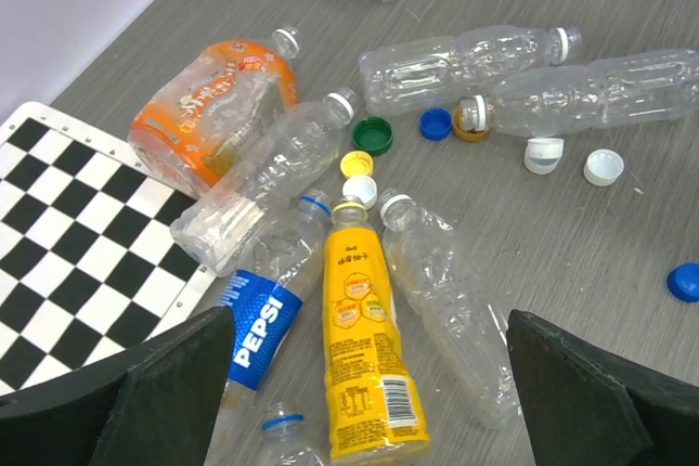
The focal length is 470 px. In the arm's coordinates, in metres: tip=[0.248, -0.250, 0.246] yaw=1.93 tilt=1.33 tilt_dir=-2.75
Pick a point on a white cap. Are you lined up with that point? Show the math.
White cap: pixel (605, 165)
Spot straight below the gripper: (402, 404)
Offset right in the picture ≈ 0.182 m
Offset up in the picture ≈ 0.209 m
Picture right, in the arm's axes = (cos(yaw), sin(yaw)) = (cos(1.93), sin(1.93)) = (-0.352, 0.936)
Picture up, in the arm's axes = (-sin(yaw), cos(yaw)) = (-0.936, -0.352)
Move = offset right × picture right + offset up × picture up = 0.182 × (-0.352, 0.936) + 0.209 × (-0.936, -0.352) = (-0.260, 0.097) m
Target = tip + move = (0.248, -0.250) + (-0.260, 0.097) = (-0.012, -0.153) m
Length of the move = √((-0.260)² + 0.097²) = 0.278 m
Lined up (within 0.02 m)? 0.278 ≥ 0.02, so no
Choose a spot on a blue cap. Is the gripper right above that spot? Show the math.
Blue cap: pixel (691, 281)
Spot straight below the gripper: (402, 404)
Offset right in the picture ≈ 0.227 m
Offset up in the picture ≈ 0.098 m
Picture right, in the arm's axes = (cos(yaw), sin(yaw)) = (cos(1.93), sin(1.93)) = (-0.352, 0.936)
Picture up, in the arm's axes = (-sin(yaw), cos(yaw)) = (-0.936, -0.352)
Move = offset right × picture right + offset up × picture up = 0.227 × (-0.352, 0.936) + 0.098 × (-0.936, -0.352) = (-0.172, 0.178) m
Target = tip + move = (0.248, -0.250) + (-0.172, 0.178) = (0.076, -0.072) m
Length of the move = √((-0.172)² + 0.178²) = 0.248 m
Lined up (within 0.02 m)? 0.248 ≥ 0.02, so no
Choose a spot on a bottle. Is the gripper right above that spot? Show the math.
Bottle: pixel (423, 73)
Spot straight below the gripper: (402, 404)
Offset right in the picture ≈ 0.026 m
Offset up in the picture ≈ 0.295 m
Picture right, in the arm's axes = (cos(yaw), sin(yaw)) = (cos(1.93), sin(1.93)) = (-0.352, 0.936)
Picture up, in the arm's axes = (-sin(yaw), cos(yaw)) = (-0.936, -0.352)
Move = offset right × picture right + offset up × picture up = 0.026 × (-0.352, 0.936) + 0.295 × (-0.936, -0.352) = (-0.285, -0.080) m
Target = tip + move = (0.248, -0.250) + (-0.285, -0.080) = (-0.037, -0.330) m
Length of the move = √((-0.285)² + (-0.080)²) = 0.296 m
Lined up (within 0.02 m)? 0.296 ≥ 0.02, so no
